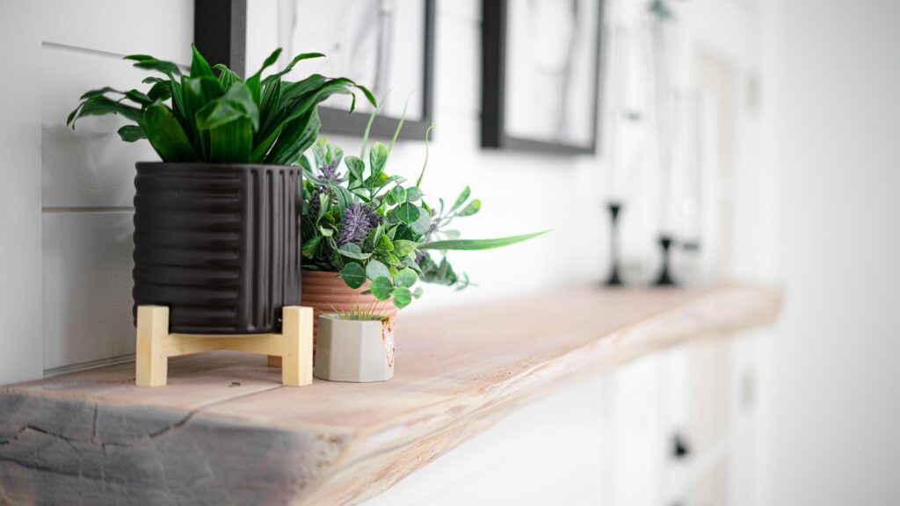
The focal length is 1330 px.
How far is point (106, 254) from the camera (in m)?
1.149
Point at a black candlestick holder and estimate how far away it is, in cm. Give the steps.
Location: (613, 245)
Endpoints: (613, 202), (613, 285)
Size in pixels = 285 − 202 = 83 px
Physical size ≈ 13.7 cm
Distance = focal length × physical size / size in pixels = 1330 × 13.7 / 83 = 219.5 cm
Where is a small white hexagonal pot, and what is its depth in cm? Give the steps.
Location: (353, 350)
Endpoints: (315, 348), (394, 352)
Size in pixels = √((394 − 315)² + (352 − 348)²) = 79 px
Physical size ≈ 6.4 cm
Distance = focal length × physical size / size in pixels = 1330 × 6.4 / 79 = 107.7 cm
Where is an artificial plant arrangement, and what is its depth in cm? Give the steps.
Location: (218, 188)
Endpoints: (218, 67), (218, 331)
Size in pixels = 331 − 67 = 264 px
Physical size ≈ 20.9 cm
Distance = focal length × physical size / size in pixels = 1330 × 20.9 / 264 = 105.3 cm
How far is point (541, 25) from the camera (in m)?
1.910
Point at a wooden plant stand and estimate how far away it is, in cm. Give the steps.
Location: (187, 344)
Endpoints: (137, 346), (311, 346)
Size in pixels = 311 − 137 = 174 px
Physical size ≈ 14.1 cm
Distance = focal length × physical size / size in pixels = 1330 × 14.1 / 174 = 107.8 cm
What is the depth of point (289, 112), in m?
1.092
